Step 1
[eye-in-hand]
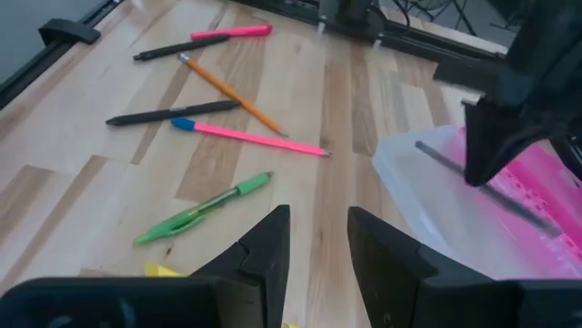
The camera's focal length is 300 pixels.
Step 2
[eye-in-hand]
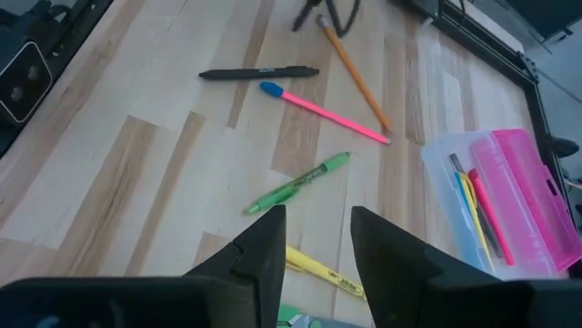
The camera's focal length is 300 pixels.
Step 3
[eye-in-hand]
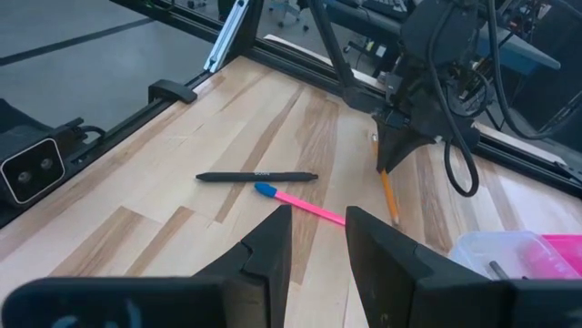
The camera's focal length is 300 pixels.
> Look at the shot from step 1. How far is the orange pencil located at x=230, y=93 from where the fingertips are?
It measures 29.5 centimetres.
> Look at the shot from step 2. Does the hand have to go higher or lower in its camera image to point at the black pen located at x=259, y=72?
Shift up.
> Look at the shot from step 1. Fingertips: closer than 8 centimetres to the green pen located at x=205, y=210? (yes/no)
no
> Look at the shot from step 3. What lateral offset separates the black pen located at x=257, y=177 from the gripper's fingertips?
Looks like 5.0 centimetres left.
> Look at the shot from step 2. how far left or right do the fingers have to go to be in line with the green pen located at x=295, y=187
Estimate: 0.7 centimetres left.
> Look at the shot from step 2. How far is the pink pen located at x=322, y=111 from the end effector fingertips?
Close to 24.5 centimetres.
